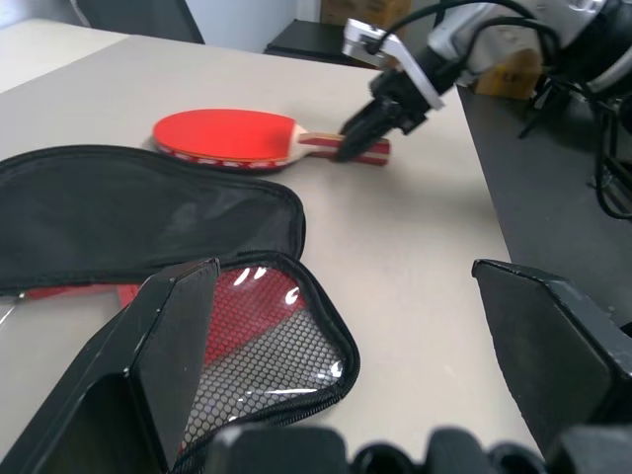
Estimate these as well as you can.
What's the range from the camera to the spot at column 377, row 62?
14.0 inches.

Let me check the distance from the spot at column 56, row 303 to the spot at column 450, row 322.
10.5 inches.

Estimate the distance between the camera and the spot at column 263, row 340.
9.3 inches.

The spot at column 232, row 302 is how far from the camera?
9.9 inches.

As seen in the photo, which lies farther from the camera: the spot at column 56, row 303 or the spot at column 164, row 454?
The spot at column 56, row 303.

